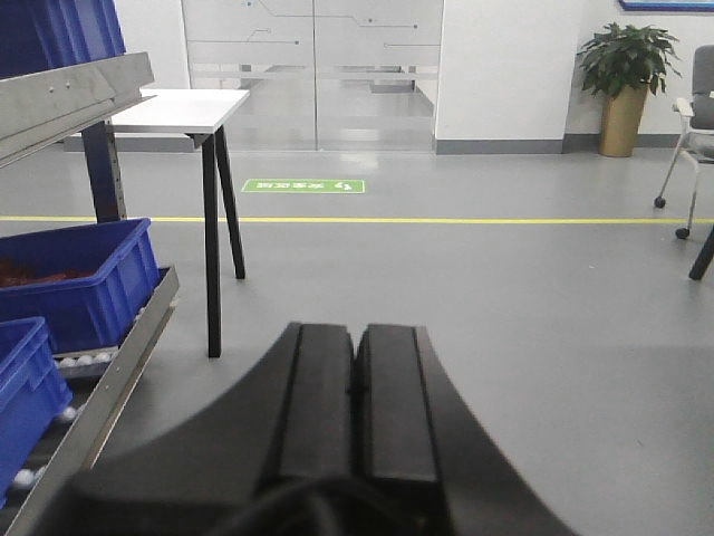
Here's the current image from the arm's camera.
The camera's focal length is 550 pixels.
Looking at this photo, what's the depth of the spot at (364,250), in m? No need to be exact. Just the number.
2.6
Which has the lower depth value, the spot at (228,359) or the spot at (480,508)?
spot at (480,508)
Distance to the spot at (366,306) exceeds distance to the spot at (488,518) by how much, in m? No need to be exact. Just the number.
2.0
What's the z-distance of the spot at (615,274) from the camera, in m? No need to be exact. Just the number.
2.3
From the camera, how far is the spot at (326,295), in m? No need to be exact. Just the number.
2.2
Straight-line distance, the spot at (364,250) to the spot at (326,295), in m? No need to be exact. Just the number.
0.5
